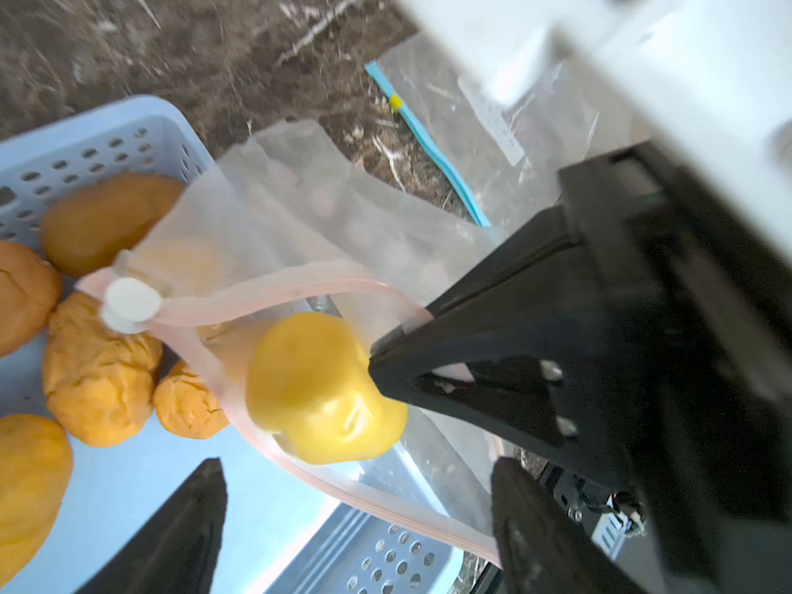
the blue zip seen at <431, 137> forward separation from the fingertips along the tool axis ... 0.368 m.
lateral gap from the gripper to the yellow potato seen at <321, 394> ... 0.015 m to the left.
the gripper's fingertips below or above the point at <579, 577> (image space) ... Above.
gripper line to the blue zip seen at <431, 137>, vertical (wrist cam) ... 0.038 m up.
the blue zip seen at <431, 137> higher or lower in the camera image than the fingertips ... Higher.
